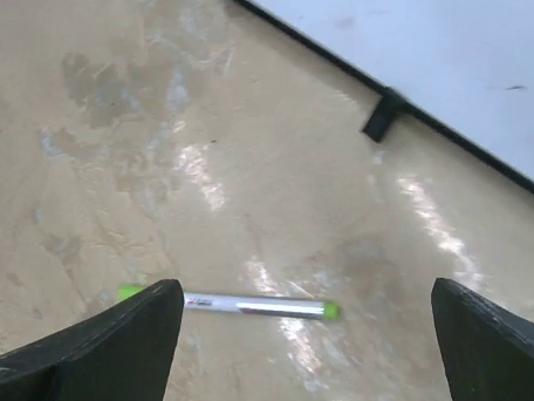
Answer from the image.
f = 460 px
fingertip-to-marker lateral offset = left: 7.1 centimetres
the marker approach depth from fingertips = 7.3 centimetres
